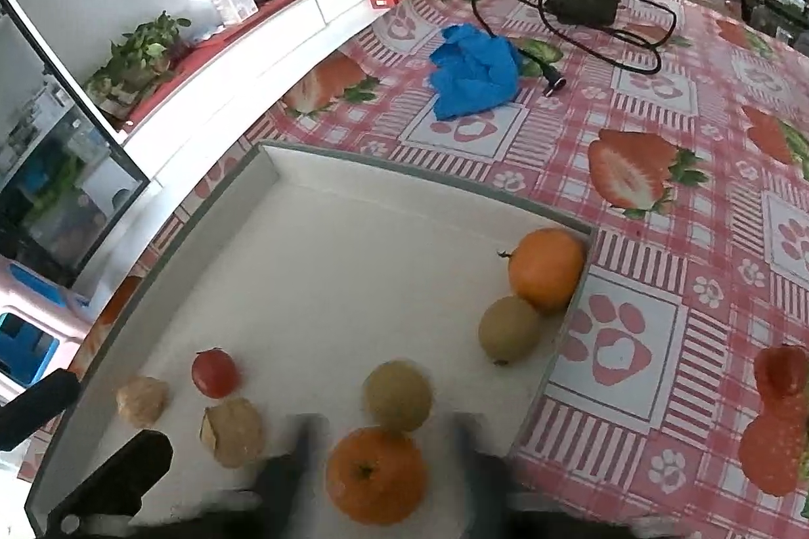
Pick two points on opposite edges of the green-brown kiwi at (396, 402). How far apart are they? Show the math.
Physical span ≈ 2.6 cm
Edges: (392, 431), (403, 360)
Span in the image = √((403 − 392)² + (431 − 360)²) = 72 px
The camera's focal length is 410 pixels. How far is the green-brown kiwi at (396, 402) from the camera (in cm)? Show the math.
Depth = focal length × physical span / span in the image = 410 × 2.6 / 72 = 14.8 cm
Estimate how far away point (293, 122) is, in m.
0.276
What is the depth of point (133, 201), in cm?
125.4
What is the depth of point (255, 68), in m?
1.405
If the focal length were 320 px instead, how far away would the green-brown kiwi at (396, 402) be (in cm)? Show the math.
Depth = focal length × physical span / span in the image = 320 × 2.6 / 72 = 11.6 cm
